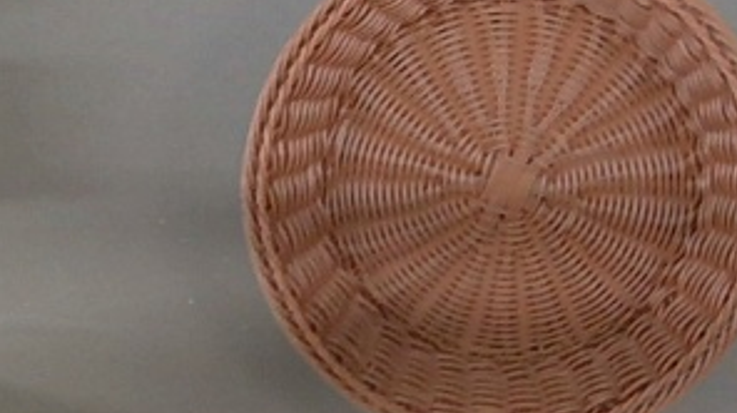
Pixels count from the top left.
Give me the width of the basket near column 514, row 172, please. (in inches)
About 11.4 in.
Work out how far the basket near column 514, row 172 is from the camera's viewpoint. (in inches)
Approximately 22.1 in.
